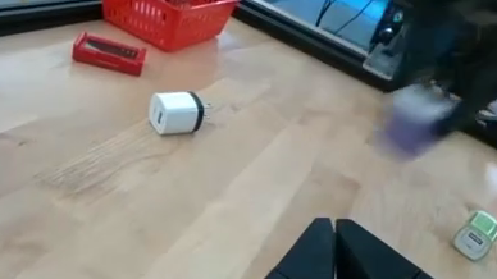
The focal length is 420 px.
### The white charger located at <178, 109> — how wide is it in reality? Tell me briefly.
Looks like 4.5 cm.

